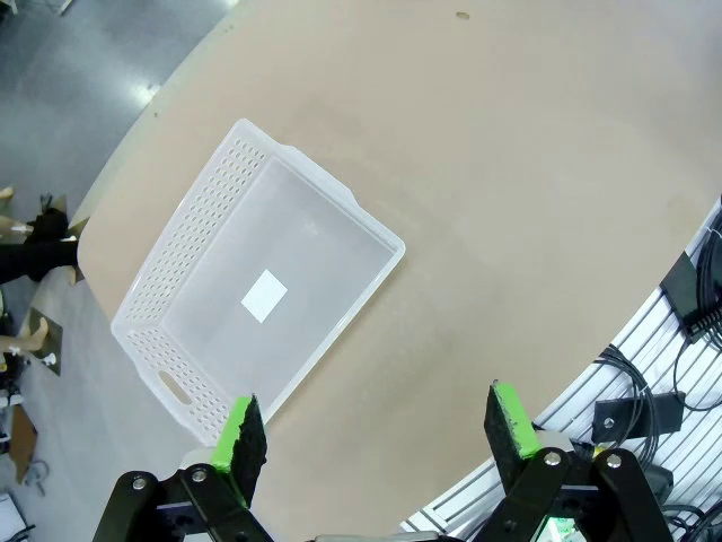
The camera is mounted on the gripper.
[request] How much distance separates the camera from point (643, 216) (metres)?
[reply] 0.379 meters
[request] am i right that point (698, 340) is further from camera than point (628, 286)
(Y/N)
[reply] Y
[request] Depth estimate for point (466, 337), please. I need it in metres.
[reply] 0.407 meters
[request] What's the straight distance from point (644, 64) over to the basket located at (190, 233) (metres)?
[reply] 0.605 meters
